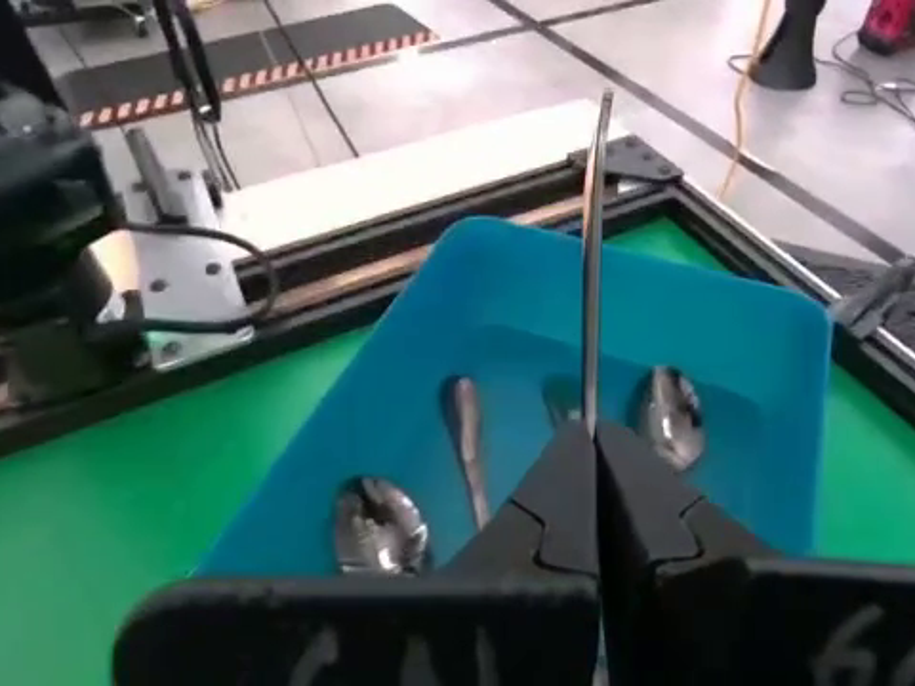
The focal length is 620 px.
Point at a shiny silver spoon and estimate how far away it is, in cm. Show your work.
Position in the image: (382, 534)
Opposite edges: (334, 525), (426, 525)
Size in pixels = 426 − 334 = 92 px
Actual size ≈ 3.7 cm
Distance = focal length × actual size ÷ size in pixels = 620 × 3.7 ÷ 92 = 24.9 cm
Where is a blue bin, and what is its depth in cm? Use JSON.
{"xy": [479, 322], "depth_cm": 35.2}
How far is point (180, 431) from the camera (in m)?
0.314
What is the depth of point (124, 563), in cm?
26.7
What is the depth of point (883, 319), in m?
0.354
